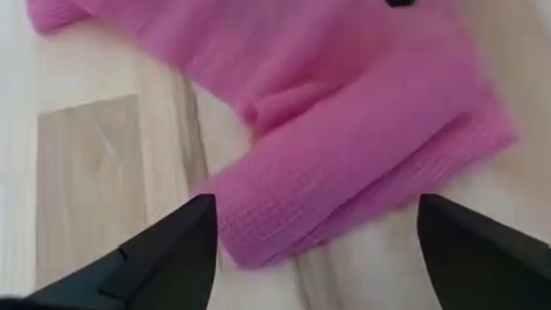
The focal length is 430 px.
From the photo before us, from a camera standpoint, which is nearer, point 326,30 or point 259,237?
point 259,237

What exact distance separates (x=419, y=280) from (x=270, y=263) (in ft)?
0.17

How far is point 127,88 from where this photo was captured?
0.18 m

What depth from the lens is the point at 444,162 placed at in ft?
0.48

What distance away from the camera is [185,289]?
0.08 m

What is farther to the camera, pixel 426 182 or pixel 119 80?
pixel 119 80

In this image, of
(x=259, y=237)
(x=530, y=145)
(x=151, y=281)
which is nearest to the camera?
(x=151, y=281)

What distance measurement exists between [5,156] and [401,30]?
17.1 cm

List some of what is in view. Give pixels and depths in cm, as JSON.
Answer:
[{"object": "bandage", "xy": [363, 134], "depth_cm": 13.9}]

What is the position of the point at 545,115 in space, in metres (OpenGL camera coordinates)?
(0.109, 0.016, -0.166)

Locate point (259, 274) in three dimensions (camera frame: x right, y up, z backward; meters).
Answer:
(-0.006, -0.042, -0.152)

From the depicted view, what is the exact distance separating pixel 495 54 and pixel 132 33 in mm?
162

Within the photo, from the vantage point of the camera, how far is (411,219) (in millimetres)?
155

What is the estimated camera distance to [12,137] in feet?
0.58

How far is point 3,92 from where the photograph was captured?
7.36 inches

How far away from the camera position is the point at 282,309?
0.483ft

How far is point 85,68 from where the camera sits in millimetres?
188

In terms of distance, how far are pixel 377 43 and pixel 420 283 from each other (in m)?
0.09
